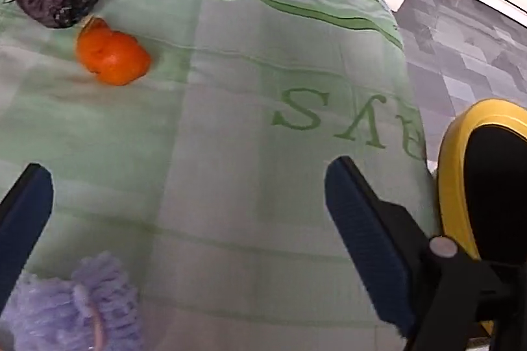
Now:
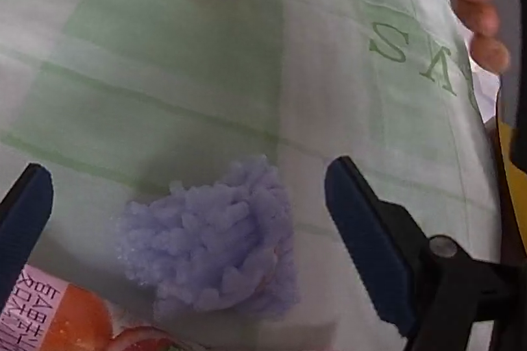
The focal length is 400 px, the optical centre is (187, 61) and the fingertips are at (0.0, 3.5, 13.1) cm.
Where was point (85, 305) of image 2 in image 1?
out of view
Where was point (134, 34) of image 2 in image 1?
[38, 147]
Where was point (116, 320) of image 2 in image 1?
out of view
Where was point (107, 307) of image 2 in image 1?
out of view
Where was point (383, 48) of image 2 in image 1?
[292, 119]
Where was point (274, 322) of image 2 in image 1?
out of view
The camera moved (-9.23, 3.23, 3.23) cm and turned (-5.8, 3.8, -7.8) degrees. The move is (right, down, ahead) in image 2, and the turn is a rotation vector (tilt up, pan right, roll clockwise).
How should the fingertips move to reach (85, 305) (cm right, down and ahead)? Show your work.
Match in image 1: out of view, so can't triangulate
Depth ≈ 11.5 cm
Right of the camera ≈ -3.5 cm
Down from the camera ≈ 8.4 cm
From the fingertips = (right, down, depth) − fingertips = (-3.5, 8.4, 11.5) − (0.0, 3.5, 13.1) = (-3.5, 4.9, -1.6) cm
Between the fingers? no
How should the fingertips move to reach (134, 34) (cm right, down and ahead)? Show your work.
Match in image 1: (38, 147)
Lens distortion: too large to triangulate
Depth ≈ 21.4 cm
Right of the camera = (x − centre x) × depth ÷ focal length = (134 − 187) × 21.4 ÷ 400 = -2.8 cm
Down from the camera = (y − centre y) × depth ÷ focal length = (34 − 61) × 21.4 ÷ 400 = -1.4 cm
From the fingertips = (right, down, depth) − fingertips = (-2.8, -1.4, 21.4) − (0.0, 3.5, 13.1) = (-2.8, -4.9, 8.3) cm
Between the fingers? no
